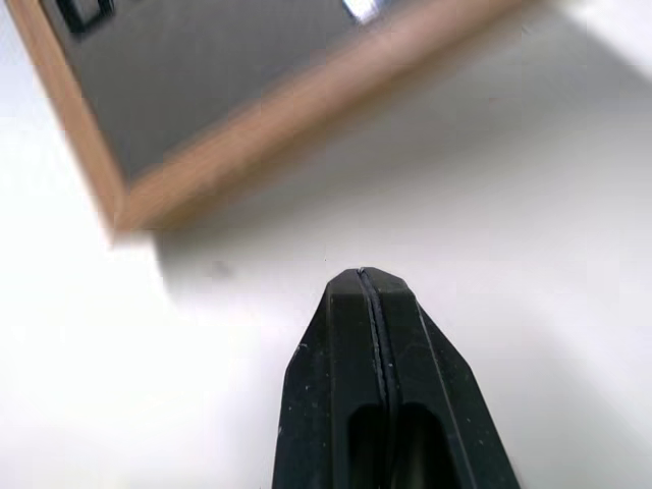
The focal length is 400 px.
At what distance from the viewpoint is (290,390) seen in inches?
2.42

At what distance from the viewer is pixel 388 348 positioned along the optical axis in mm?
65

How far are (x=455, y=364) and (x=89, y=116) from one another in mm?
127

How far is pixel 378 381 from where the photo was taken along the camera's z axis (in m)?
0.061

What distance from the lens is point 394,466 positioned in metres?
0.061

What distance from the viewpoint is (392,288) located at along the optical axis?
7.6 centimetres

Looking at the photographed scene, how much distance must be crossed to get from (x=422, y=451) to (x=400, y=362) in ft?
0.042

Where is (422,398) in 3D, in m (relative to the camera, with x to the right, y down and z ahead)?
(0.015, 0.022, 0.058)

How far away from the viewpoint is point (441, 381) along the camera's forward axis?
61 millimetres

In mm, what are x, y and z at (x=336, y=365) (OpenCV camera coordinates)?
(3, 19, 63)

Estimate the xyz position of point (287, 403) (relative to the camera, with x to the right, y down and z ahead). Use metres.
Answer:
(-0.005, 0.024, 0.059)

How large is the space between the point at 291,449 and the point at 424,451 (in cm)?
2.0

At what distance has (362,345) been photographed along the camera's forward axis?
0.066m

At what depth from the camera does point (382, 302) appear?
73 millimetres

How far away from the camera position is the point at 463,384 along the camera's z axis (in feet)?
0.202
